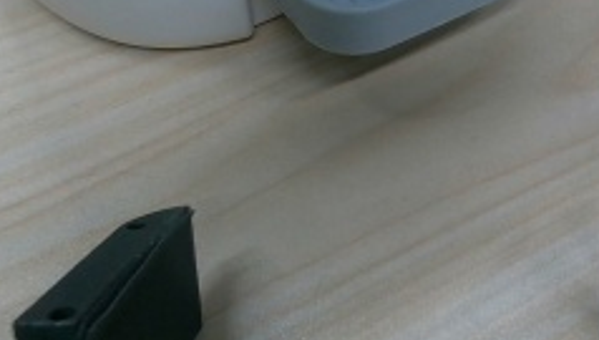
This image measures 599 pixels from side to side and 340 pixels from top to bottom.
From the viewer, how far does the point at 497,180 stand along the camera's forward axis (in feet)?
0.385

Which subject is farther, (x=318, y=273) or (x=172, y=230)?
(x=318, y=273)

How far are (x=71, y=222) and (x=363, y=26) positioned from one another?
0.239 ft

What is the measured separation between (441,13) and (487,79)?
0.095 ft

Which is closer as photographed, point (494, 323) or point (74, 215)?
point (494, 323)

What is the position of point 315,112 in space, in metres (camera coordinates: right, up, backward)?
(0.004, 0.014, -0.131)

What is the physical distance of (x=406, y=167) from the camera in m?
0.121

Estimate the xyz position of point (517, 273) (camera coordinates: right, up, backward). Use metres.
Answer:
(0.044, -0.021, -0.105)

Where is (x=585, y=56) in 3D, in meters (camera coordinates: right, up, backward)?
(0.074, 0.029, -0.135)

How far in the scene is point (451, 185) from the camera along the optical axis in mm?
118

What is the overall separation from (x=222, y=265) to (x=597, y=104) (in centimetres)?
9.6

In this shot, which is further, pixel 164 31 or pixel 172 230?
pixel 164 31

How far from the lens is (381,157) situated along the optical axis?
12.3 cm

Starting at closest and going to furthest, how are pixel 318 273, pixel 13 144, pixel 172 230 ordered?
pixel 172 230
pixel 318 273
pixel 13 144

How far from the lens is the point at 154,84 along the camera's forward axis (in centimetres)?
14.0

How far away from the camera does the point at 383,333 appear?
10.1cm

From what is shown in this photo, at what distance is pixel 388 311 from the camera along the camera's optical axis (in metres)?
0.104

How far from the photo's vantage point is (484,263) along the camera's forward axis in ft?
0.352

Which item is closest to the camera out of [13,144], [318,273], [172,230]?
[172,230]

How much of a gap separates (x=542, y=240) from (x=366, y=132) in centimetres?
4.6

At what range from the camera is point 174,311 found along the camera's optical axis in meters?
0.082

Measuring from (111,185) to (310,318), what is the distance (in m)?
0.054

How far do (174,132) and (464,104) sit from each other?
0.225 feet
